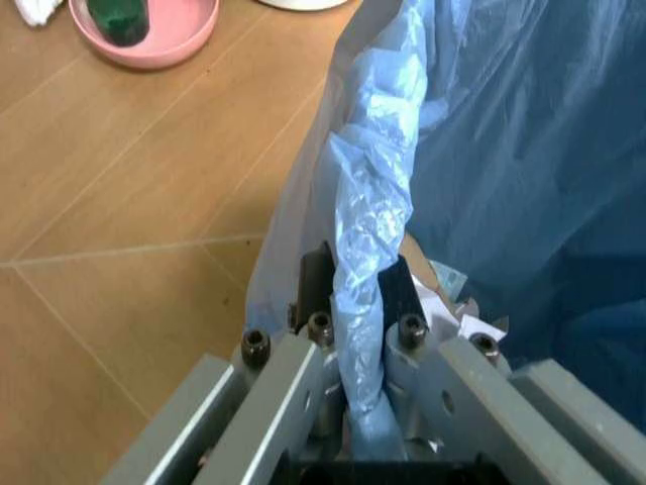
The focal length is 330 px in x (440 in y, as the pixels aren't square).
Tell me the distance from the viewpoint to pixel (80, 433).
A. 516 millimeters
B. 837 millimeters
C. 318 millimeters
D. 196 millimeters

C.

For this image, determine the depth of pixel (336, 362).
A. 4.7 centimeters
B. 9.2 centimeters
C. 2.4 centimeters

B.

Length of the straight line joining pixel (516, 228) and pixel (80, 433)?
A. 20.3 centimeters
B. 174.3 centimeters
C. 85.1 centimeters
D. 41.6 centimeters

D.

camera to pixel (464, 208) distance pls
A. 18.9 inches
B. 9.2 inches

B.

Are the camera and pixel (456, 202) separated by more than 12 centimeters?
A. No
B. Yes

B.

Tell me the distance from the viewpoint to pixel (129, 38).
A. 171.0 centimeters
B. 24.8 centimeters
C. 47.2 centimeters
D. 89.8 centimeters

C.

